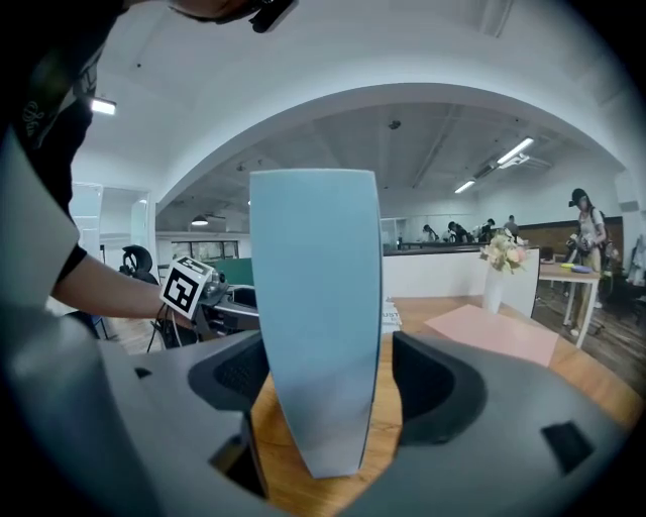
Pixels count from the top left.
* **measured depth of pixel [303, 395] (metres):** 0.07
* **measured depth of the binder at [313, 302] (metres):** 0.06
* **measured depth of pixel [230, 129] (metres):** 1.09
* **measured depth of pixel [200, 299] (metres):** 0.17
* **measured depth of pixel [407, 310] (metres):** 0.58
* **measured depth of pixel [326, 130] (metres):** 2.72
